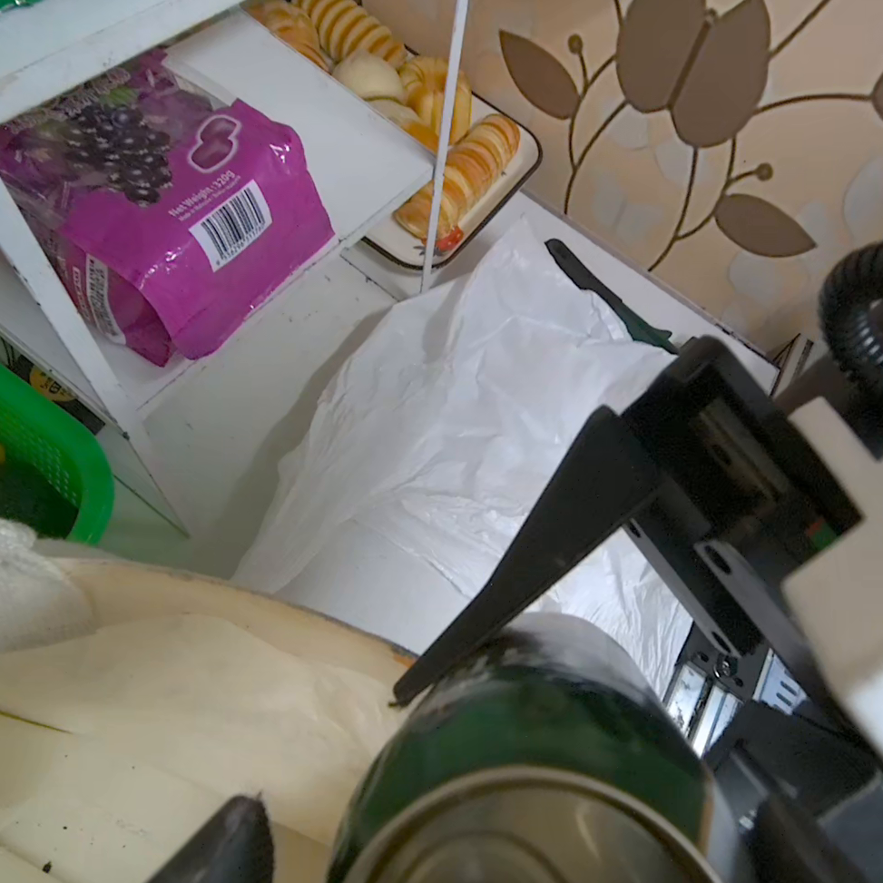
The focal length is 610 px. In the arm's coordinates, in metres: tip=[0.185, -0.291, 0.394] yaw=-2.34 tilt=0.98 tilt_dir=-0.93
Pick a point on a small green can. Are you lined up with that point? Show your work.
Small green can: at (528, 743)
Going straight down, the gripper lands at: (507, 837)
Gap right in the image ~ -0.003 m
Gap up in the image ~ 0.010 m
Image right, in the arm's axes = (cos(yaw), sin(yaw)) = (cos(-2.34), sin(-2.34)) = (-0.696, -0.718)
Image up, in the arm's axes = (-sin(yaw), cos(yaw)) = (0.718, -0.696)
Move = gap right * image right + gap up * image up = -0.003 * (-0.696, -0.718) + 0.010 * (0.718, -0.696) = (0.009, -0.005) m
Goal = tip + move = (0.185, -0.291) + (0.009, -0.005) = (0.194, -0.296) m
Distance to move = sqrt(0.009**2 + (-0.005)**2) = 0.010 m
Lined up (within 0.02 m)? 0.010 < 0.02, so yes
